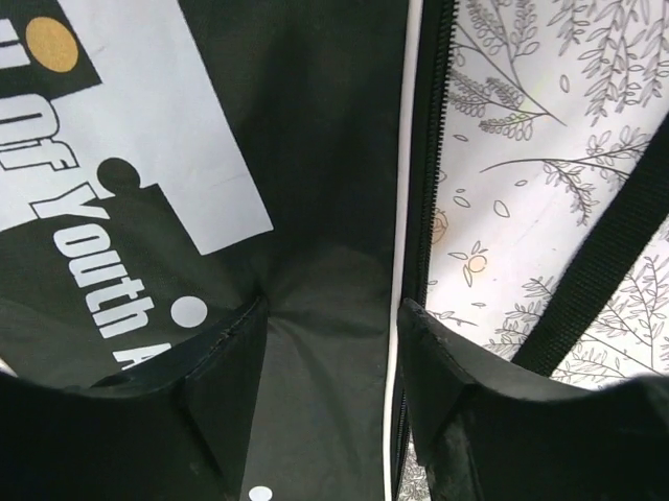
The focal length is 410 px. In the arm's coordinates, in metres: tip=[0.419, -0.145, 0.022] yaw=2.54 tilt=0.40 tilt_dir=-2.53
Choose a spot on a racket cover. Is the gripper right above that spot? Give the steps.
Racket cover: pixel (314, 188)
Going straight down, the gripper lands at: (330, 307)
Error right in the picture ≈ -0.005 m
Error up in the picture ≈ 0.046 m
Picture right, in the arm's axes = (cos(yaw), sin(yaw)) = (cos(2.54), sin(2.54)) = (-0.824, 0.566)
Picture up, in the arm's axes = (-sin(yaw), cos(yaw)) = (-0.566, -0.824)
Move = error right · picture right + error up · picture up = -0.005 · (-0.824, 0.566) + 0.046 · (-0.566, -0.824) = (-0.022, -0.041) m
Goal = tip + move = (0.419, -0.145) + (-0.022, -0.041) = (0.397, -0.186) m
Distance to move = √((-0.022)² + (-0.041)²) = 0.047 m
Lined up (within 0.02 m)? 0.047 ≥ 0.02, so no
